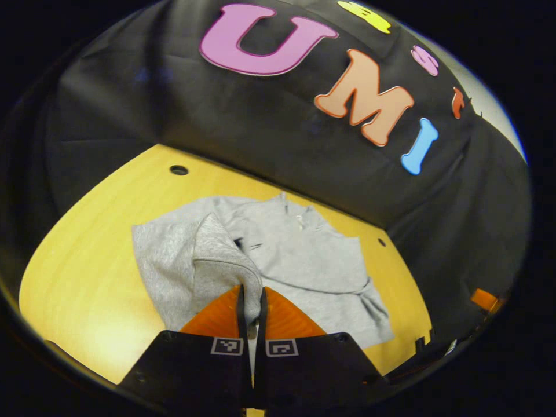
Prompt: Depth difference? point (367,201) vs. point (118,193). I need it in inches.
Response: 16.8 in

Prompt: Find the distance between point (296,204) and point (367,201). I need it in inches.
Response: 13.1 in

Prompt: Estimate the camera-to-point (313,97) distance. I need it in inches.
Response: 16.3 in

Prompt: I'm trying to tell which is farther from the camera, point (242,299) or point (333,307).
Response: point (333,307)

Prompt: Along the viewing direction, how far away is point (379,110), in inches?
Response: 17.3 in

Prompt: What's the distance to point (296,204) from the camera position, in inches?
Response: 22.4 in

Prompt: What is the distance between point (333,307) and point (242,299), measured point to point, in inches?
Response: 10.8 in

